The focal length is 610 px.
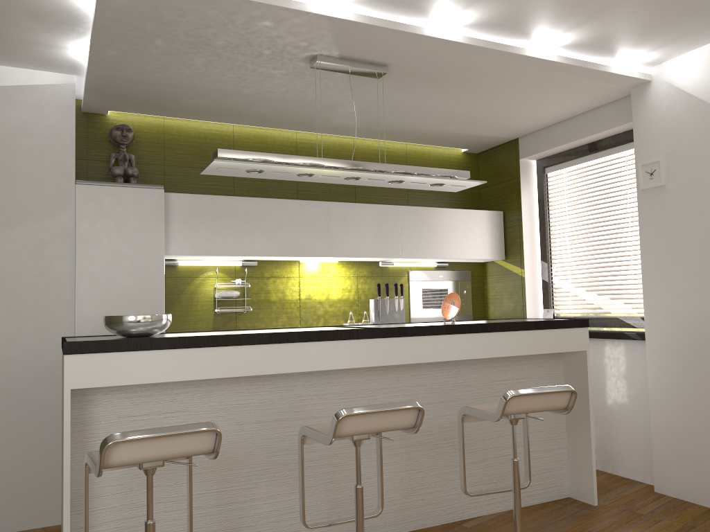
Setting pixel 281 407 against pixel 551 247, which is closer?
pixel 281 407

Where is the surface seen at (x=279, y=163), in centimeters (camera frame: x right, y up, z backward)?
(-41, 56, -334)

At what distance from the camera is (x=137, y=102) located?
4162 millimetres

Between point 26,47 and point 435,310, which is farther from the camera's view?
point 435,310

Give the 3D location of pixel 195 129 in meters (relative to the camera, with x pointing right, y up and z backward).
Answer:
(-1.21, 1.03, -4.66)

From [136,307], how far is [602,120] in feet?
11.6

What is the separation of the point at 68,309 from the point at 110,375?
1387 mm

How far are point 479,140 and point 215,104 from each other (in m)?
2.33

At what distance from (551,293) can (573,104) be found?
5.24 ft

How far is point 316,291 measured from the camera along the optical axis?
4994mm

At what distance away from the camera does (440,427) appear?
3.53 m

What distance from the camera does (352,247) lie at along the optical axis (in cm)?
479

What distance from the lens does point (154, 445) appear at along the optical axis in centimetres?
207

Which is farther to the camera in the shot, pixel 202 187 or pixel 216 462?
pixel 202 187

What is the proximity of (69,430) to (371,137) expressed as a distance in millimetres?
3442

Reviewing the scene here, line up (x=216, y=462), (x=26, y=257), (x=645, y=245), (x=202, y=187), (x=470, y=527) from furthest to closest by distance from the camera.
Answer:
(x=202, y=187) → (x=645, y=245) → (x=26, y=257) → (x=470, y=527) → (x=216, y=462)

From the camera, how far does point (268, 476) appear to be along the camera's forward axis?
10.1ft

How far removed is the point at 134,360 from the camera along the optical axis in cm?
264

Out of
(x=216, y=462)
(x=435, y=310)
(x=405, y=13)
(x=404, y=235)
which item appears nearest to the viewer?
(x=216, y=462)

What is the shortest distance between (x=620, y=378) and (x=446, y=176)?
1.96 m

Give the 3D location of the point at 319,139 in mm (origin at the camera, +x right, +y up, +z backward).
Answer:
(-291, 1051, -5108)

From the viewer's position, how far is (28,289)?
368 centimetres

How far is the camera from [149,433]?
2.03 m
